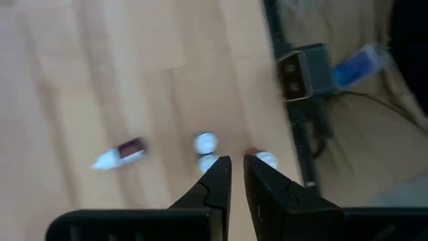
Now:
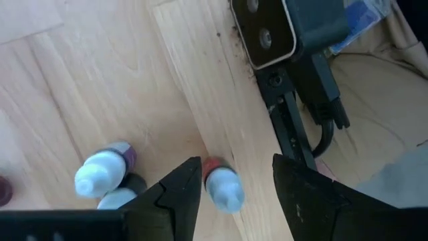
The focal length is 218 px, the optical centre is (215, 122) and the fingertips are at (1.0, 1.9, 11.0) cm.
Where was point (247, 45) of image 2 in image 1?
[284, 87]
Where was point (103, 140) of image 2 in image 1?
[196, 129]
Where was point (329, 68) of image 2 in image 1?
[325, 107]
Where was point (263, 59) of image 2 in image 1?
[292, 96]
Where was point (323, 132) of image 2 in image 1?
[319, 142]
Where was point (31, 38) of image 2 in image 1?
[171, 71]
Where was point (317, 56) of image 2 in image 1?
[321, 99]
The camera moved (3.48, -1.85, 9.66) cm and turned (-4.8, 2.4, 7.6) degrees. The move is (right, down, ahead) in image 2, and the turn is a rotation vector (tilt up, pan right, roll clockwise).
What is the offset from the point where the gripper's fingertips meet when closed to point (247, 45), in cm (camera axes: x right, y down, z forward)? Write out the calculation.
In image 1: (284, 87)
Lens distortion: small
With the camera's turn undone = (284, 87) rotated by (4.8, -2.4, -7.6) degrees = (269, 60)
Parallax in x = 269 - 247 = 22 px
Pixels from centre = 269 - 215 = 54 px
Depth = (focal length * move right - pixels from centre * move ahead) / parallax = (218 * 3.48 - 54 * 9.66) / 22 = (758.64 - 521.64) / 22 = 237 / 22 = 10.8 cm
Right of the camera = (x - centre x) * depth / focal length = (247 - 215) * 10.8 / 218 = 1.6 cm
Down from the camera = (y - centre y) * depth / focal length = (45 - 122) * 10.8 / 218 = -3.8 cm
From the fingertips = (right, down, depth) - fingertips = (1.6, -3.8, 10.8) - (1.0, 1.9, 11.0) = (0.6, -5.7, -0.2) cm
Between the fingers? no
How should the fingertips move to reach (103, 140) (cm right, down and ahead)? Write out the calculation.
In image 1: (196, 129)
Lens distortion: small
With the camera's turn undone = (196, 129) rotated by (4.8, -2.4, -7.6) degrees = (187, 114)
Parallax in x = 187 - 103 = 84 px
Pixels from centre = 187 - 215 = -28 px
Depth = (focal length * move right - pixels from centre * move ahead) / parallax = (218 * 3.48 - (-28) * 9.66) / 84 = (758.64 - (-270.48)) / 84 = 1029.12 / 84 = 12.3 cm
Right of the camera = (x - centre x) * depth / focal length = (103 - 215) * 12.3 / 218 = -6.3 cm
Down from the camera = (y - centre y) * depth / focal length = (140 - 122) * 12.3 / 218 = 1.0 cm
From the fingertips = (right, down, depth) - fingertips = (-6.3, 1.0, 12.3) - (1.0, 1.9, 11.0) = (-7.3, -0.9, 1.3) cm
Between the fingers? no
